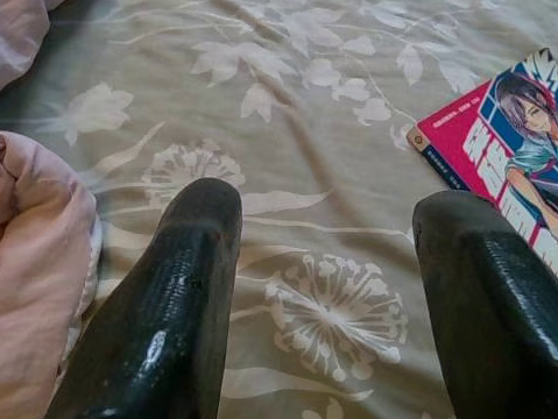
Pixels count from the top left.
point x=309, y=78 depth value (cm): 32.7
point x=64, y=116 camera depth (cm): 28.5
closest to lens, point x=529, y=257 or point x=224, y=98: point x=529, y=257
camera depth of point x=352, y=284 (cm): 27.1
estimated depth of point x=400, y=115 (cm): 32.4
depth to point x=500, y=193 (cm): 29.9
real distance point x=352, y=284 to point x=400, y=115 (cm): 12.9
